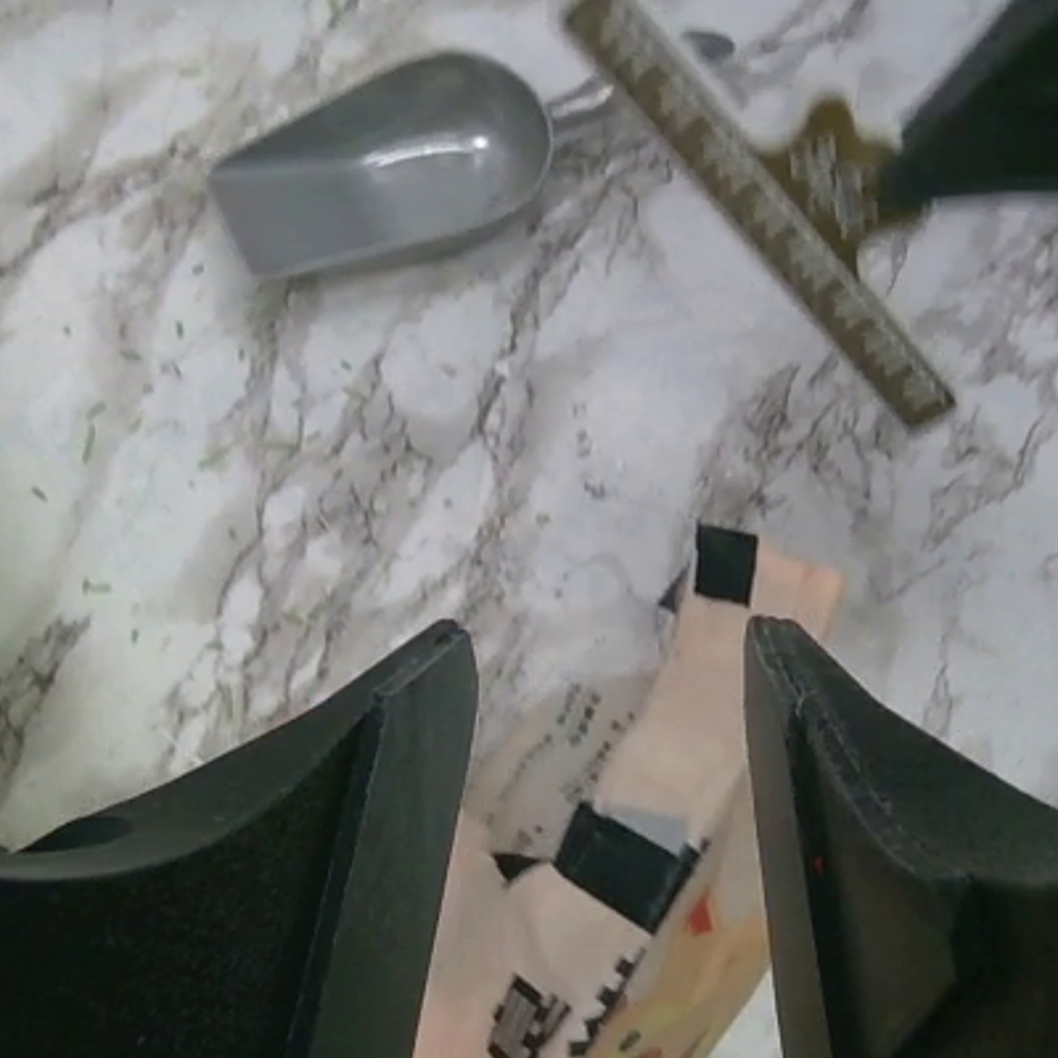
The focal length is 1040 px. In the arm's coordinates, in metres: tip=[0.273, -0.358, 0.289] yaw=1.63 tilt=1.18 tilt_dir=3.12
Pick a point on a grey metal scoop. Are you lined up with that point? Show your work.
Grey metal scoop: at (411, 167)
Spot straight below the gripper: (518, 745)
Error right in the image ≈ -0.049 m
Error up in the image ≈ 0.253 m
Image right, in the arm's axes = (cos(yaw), sin(yaw)) = (cos(1.63), sin(1.63)) = (-0.059, 0.998)
Image up, in the arm's axes = (-sin(yaw), cos(yaw)) = (-0.998, -0.059)
Move = error right × image right + error up × image up = -0.049 × (-0.059, 0.998) + 0.253 × (-0.998, -0.059) = (-0.250, -0.064) m
New position = tip + move = (0.273, -0.358) + (-0.250, -0.064) = (0.023, -0.422) m
Distance to move = √((-0.250)² + (-0.064)²) = 0.258 m
Lined up (within 0.02 m)? 0.258 ≥ 0.02, so no
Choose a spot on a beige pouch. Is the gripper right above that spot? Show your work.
Beige pouch: at (591, 974)
Spot straight below the gripper: (518, 745)
Error right in the image ≈ 0.012 m
Error up in the image ≈ -0.057 m
Image right, in the arm's axes = (cos(yaw), sin(yaw)) = (cos(1.63), sin(1.63)) = (-0.059, 0.998)
Image up, in the arm's axes = (-sin(yaw), cos(yaw)) = (-0.998, -0.059)
Move = error right × image right + error up × image up = 0.012 × (-0.059, 0.998) + (-0.057) × (-0.998, -0.059) = (0.056, 0.015) m
New position = tip + move = (0.273, -0.358) + (0.056, 0.015) = (0.329, -0.343) m
Distance to move = √(0.056² + 0.015²) = 0.058 m
Lined up (within 0.02 m)? 0.058 ≥ 0.02, so no
